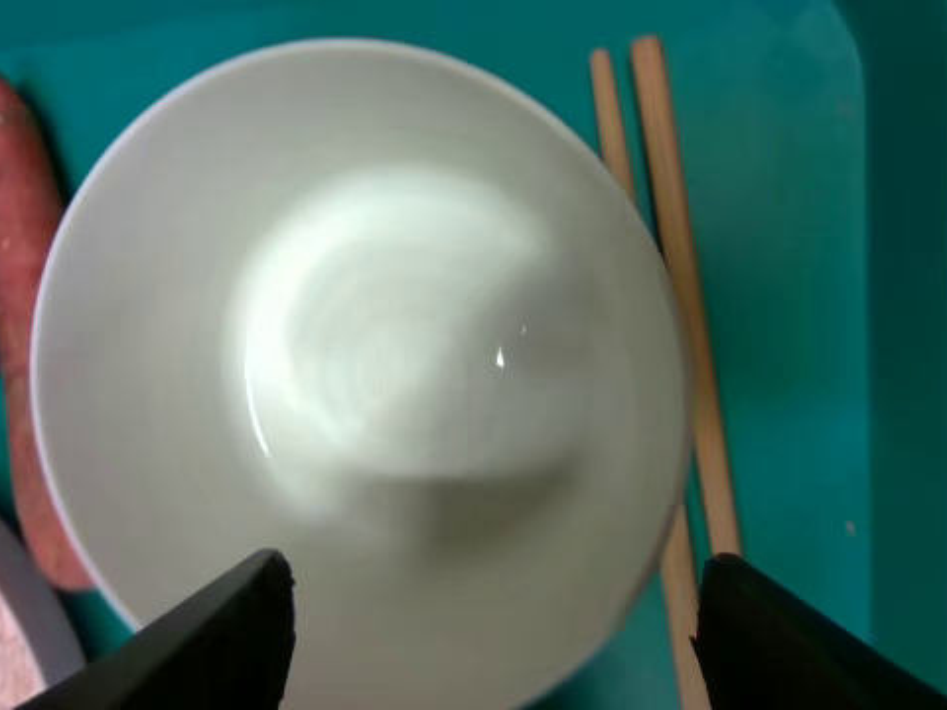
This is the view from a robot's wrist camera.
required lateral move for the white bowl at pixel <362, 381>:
left
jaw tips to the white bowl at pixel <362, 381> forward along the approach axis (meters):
0.064
